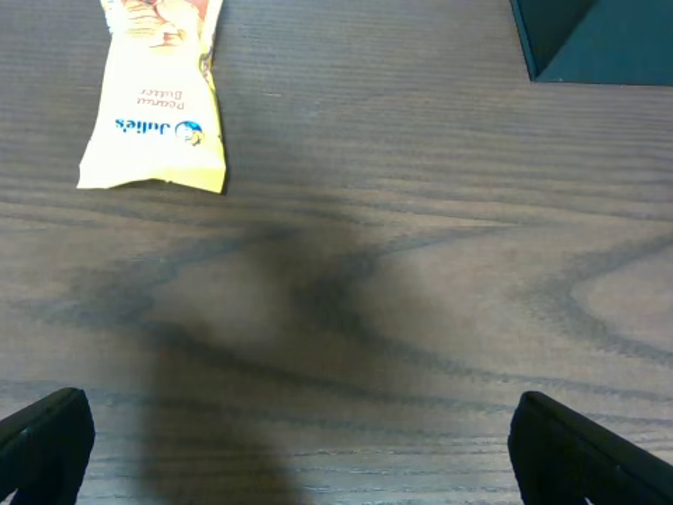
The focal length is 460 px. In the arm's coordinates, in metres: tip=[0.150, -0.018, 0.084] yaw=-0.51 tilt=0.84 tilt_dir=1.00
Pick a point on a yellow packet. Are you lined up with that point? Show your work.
Yellow packet: at (156, 140)
Going straight down, the gripper lands at: (277, 424)
Offset right in the picture ≈ -0.059 m
Offset up in the picture ≈ 0.119 m
Picture right, in the arm's axes = (cos(yaw), sin(yaw)) = (cos(-0.51), sin(-0.51)) = (0.873, -0.488)
Picture up, in the arm's axes = (-sin(yaw), cos(yaw)) = (0.488, 0.873)
Move = offset right × picture right + offset up × picture up = -0.059 × (0.873, -0.488) + 0.119 × (0.488, 0.873) = (0.007, 0.133) m
Target = tip + move = (0.150, -0.018) + (0.007, 0.133) = (0.157, 0.115) m
Length of the move = √(0.007² + 0.133²) = 0.133 m
Lined up (within 0.02 m)? 0.133 ≥ 0.02, so no
